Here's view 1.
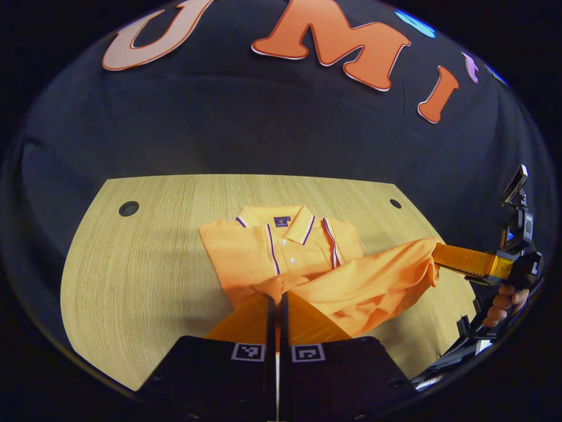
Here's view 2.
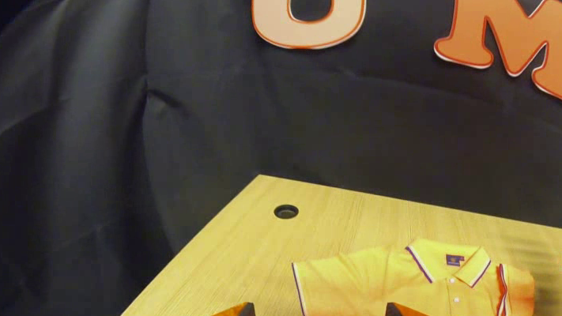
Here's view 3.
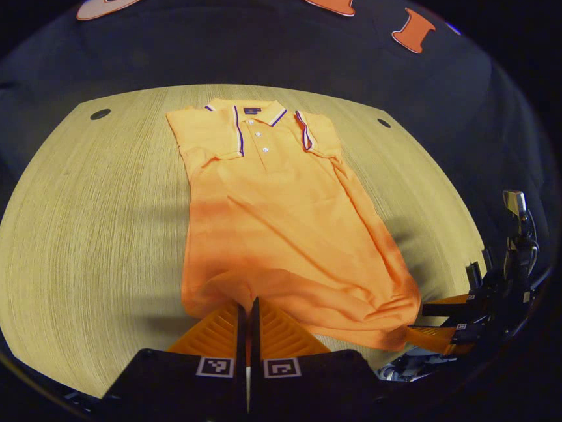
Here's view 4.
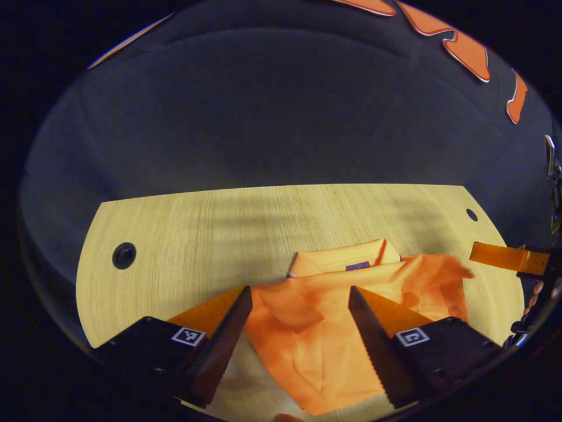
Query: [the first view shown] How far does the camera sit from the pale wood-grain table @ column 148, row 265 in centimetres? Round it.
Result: 27 cm
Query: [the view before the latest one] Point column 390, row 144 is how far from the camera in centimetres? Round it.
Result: 50 cm
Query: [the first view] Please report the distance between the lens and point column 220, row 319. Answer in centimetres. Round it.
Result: 23 cm
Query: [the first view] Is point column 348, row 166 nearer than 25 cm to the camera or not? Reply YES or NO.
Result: NO
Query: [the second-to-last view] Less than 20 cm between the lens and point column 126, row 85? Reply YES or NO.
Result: NO
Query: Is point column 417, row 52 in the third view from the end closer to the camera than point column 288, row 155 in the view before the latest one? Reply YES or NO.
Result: NO
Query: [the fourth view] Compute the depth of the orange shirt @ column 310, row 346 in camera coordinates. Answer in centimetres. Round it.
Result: 15 cm
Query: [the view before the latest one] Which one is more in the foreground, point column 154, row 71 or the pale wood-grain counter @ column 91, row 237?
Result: The pale wood-grain counter @ column 91, row 237
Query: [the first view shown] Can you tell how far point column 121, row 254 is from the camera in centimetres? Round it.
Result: 26 cm
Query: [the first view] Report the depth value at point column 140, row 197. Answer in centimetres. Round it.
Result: 39 cm
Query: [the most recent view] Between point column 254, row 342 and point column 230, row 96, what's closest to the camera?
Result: Point column 254, row 342
